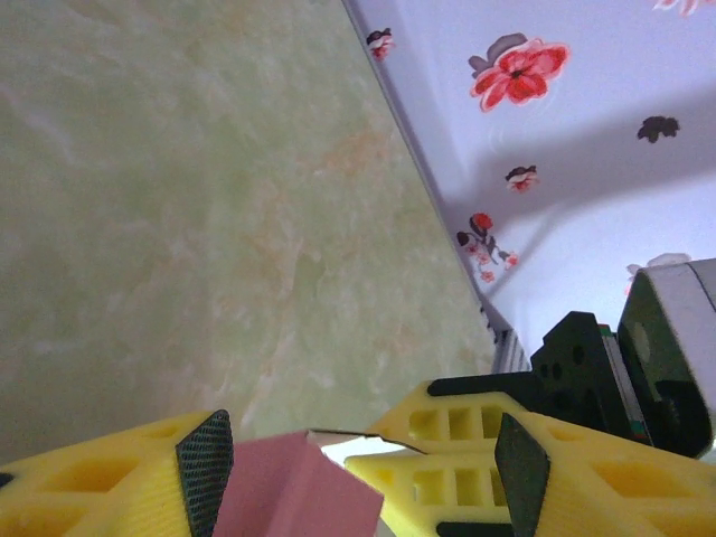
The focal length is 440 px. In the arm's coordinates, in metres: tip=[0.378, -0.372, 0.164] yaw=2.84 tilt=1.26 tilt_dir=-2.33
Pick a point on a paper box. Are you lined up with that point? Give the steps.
Paper box: pixel (289, 489)
Going straight down, the gripper lands at: (64, 448)
Offset right in the picture ≈ 0.015 m
Offset up in the picture ≈ -0.015 m
Picture right, in the arm's axes = (cos(yaw), sin(yaw)) = (cos(2.84), sin(2.84)) = (-0.955, 0.297)
Picture up, in the arm's axes = (-sin(yaw), cos(yaw)) = (-0.297, -0.955)
Move = offset right * picture right + offset up * picture up = 0.015 * (-0.955, 0.297) + (-0.015) * (-0.297, -0.955) = (-0.010, 0.019) m
New position = tip + move = (0.378, -0.372) + (-0.010, 0.019) = (0.368, -0.353) m
Length of the move = sqrt((-0.010)^2 + 0.019^2) = 0.021 m
Lined up (within 0.02 m)? 0.021 >= 0.02, so no
